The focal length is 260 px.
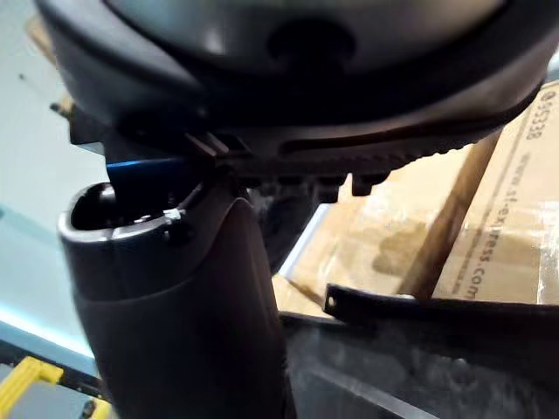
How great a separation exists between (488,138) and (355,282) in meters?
0.118

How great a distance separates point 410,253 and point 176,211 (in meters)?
0.140

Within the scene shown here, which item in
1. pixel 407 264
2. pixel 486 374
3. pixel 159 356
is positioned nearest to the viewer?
pixel 159 356

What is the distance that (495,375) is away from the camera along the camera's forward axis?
93 mm

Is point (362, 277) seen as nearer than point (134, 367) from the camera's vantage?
No

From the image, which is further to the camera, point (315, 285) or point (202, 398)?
point (315, 285)

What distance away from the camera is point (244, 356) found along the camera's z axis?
0.070m

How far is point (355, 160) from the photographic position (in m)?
0.069

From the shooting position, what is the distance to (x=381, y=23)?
0.145 ft

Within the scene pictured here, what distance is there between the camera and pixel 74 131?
0.064m

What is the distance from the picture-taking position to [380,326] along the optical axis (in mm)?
133

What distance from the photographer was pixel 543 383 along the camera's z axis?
3.43 inches

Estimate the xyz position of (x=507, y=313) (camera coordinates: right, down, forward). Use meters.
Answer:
(0.076, 0.034, 0.089)

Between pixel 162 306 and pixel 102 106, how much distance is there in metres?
0.044

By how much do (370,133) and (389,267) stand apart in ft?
0.388

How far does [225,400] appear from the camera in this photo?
0.228 ft

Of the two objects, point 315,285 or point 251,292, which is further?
point 315,285

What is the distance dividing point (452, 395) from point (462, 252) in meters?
0.071

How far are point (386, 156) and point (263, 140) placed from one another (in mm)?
32

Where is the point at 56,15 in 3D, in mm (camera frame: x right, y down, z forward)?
(-38, -33, 43)

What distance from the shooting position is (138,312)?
2.21 inches

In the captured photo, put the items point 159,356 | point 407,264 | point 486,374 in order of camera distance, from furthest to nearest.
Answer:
point 407,264 → point 486,374 → point 159,356

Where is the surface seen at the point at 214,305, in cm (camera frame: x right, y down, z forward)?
(-1.7, 2.2, 6.3)
